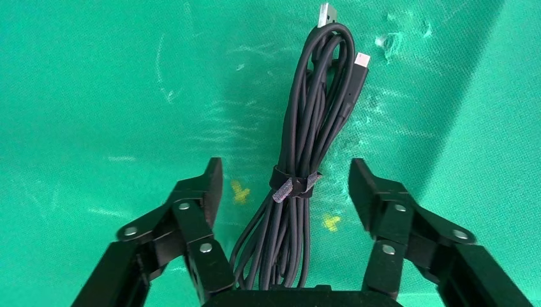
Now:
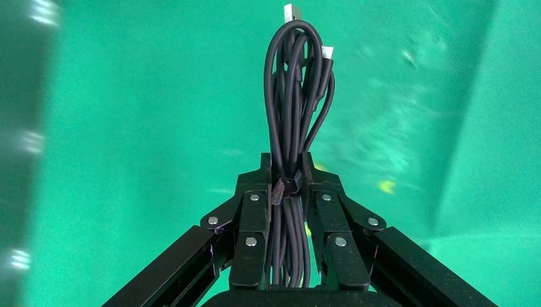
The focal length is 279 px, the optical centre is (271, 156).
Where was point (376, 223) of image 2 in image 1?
on the gripper
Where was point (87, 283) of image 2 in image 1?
out of view
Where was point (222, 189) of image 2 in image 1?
[104, 208]
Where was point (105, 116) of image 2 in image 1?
out of view
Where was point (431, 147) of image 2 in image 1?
[395, 177]
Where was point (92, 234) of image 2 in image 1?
out of view
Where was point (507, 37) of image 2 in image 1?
[515, 35]
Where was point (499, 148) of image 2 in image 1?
[478, 186]
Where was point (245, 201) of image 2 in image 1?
on the gripper
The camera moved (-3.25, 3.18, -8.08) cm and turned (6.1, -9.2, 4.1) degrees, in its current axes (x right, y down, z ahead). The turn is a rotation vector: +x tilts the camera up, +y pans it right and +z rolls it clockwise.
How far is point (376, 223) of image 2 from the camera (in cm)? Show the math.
In image 1: it moves with the camera, so can't triangulate
Depth by eye ~ 10.7 cm
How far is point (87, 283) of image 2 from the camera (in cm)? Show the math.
In image 1: out of view, so can't triangulate
Depth by eye ~ 34.2 cm
